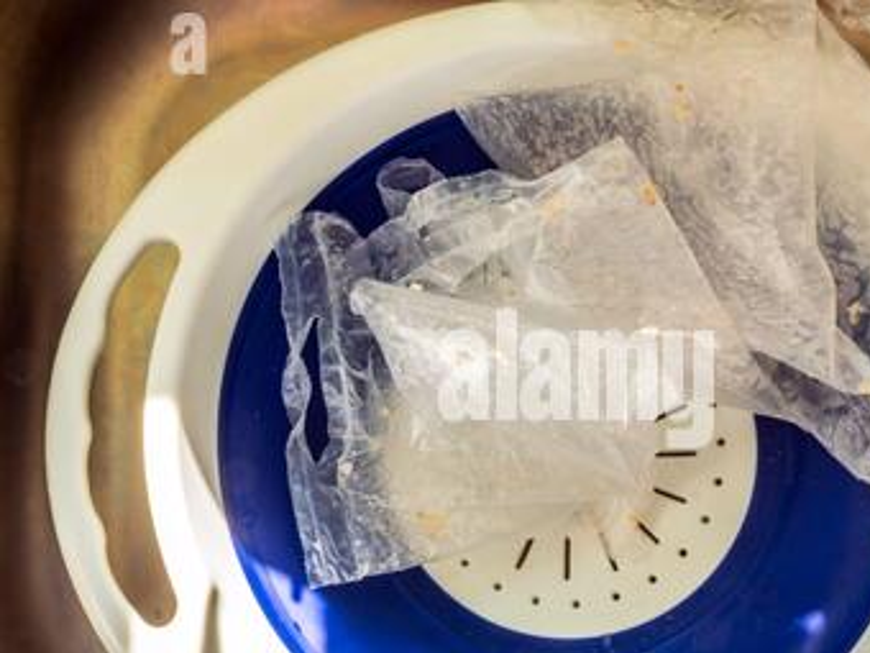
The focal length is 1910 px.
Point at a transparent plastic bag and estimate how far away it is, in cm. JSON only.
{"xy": [466, 290], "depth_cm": 66.3}
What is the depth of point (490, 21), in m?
0.65
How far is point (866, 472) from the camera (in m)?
0.67
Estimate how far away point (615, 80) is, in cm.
66.6
